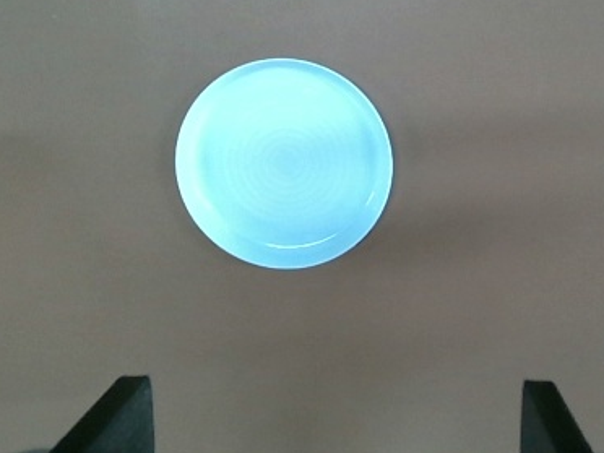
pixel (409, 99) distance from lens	0.529 metres
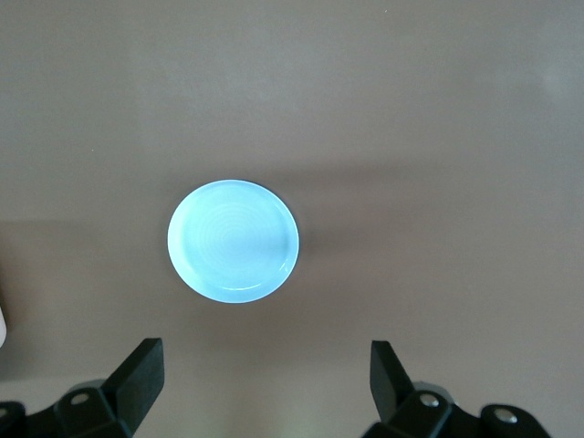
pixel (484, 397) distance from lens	0.613 metres
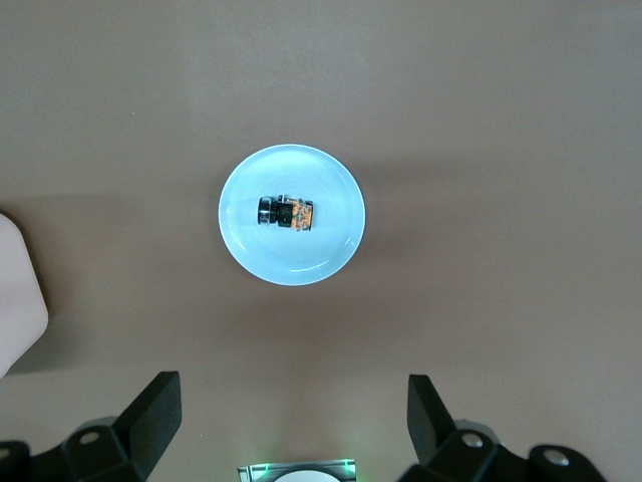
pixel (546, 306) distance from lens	0.556 metres
